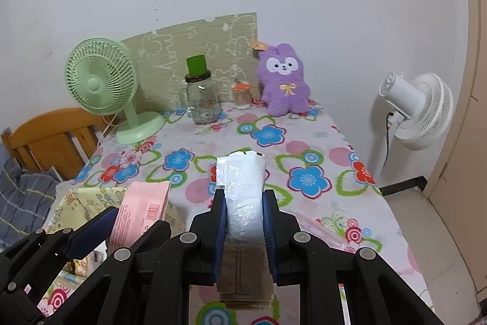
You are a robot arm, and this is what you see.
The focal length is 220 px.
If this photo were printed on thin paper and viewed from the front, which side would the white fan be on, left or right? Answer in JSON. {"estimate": "right"}
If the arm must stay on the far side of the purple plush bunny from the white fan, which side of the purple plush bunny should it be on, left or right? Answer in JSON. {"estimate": "left"}
